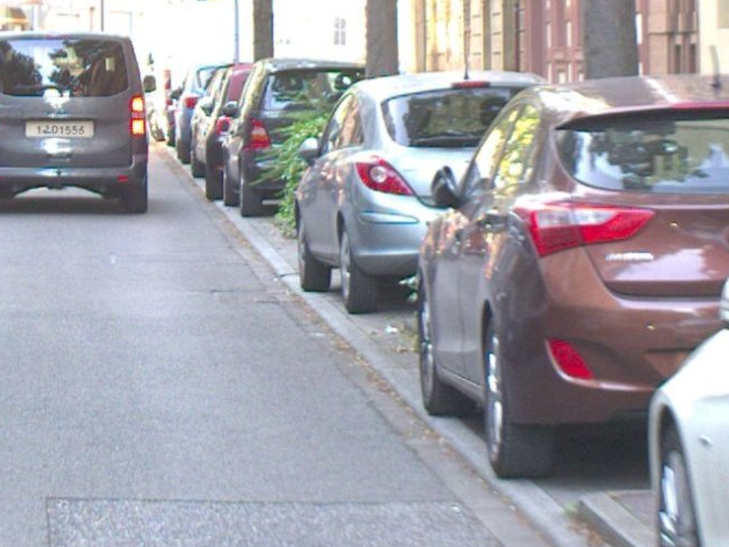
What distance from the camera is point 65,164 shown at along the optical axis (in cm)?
3820

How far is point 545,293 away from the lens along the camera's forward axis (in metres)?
13.6

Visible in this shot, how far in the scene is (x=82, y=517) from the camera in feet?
42.5

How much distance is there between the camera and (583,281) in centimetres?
1350

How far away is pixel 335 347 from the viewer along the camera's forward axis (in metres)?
21.0

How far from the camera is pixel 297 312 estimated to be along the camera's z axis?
2395cm

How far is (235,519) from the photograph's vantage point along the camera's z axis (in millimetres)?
12798

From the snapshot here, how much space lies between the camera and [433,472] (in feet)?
47.5

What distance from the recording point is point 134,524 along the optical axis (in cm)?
1268
